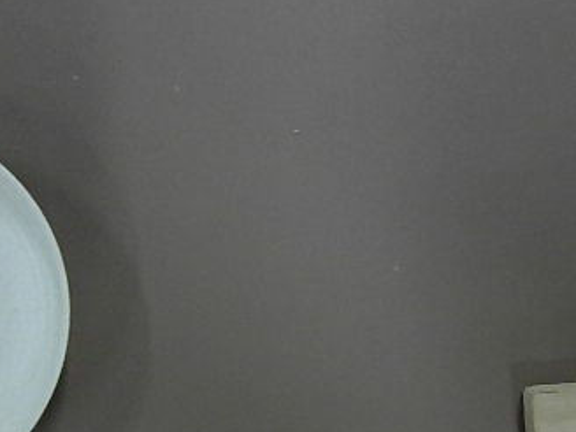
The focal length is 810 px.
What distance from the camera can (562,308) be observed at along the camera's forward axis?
1.452 ft

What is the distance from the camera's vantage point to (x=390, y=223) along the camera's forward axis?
0.443 m

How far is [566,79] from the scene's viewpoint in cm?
45.3

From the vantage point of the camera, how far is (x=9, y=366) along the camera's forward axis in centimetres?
42.3

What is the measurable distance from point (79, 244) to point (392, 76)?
19.2 centimetres

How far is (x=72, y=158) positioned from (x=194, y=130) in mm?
66

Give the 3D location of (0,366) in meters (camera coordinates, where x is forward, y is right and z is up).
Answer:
(0.424, -0.148, -0.078)

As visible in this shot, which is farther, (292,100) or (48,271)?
(292,100)

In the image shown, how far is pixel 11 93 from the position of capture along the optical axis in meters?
0.441

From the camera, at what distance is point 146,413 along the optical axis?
0.430m

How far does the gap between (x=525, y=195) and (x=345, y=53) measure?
0.127 meters

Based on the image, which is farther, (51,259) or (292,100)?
(292,100)

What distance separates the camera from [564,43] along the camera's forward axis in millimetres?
454

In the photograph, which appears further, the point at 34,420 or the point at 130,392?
the point at 130,392

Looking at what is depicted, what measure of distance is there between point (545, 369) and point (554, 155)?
11.9cm

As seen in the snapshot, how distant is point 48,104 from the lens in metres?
0.441

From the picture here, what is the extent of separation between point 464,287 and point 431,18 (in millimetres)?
150

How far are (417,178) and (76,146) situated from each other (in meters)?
0.184

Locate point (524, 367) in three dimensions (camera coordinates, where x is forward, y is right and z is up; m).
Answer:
(0.439, 0.130, -0.084)

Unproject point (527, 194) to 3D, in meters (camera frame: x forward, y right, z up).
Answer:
(0.447, 0.133, 0.012)

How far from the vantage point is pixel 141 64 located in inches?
17.49
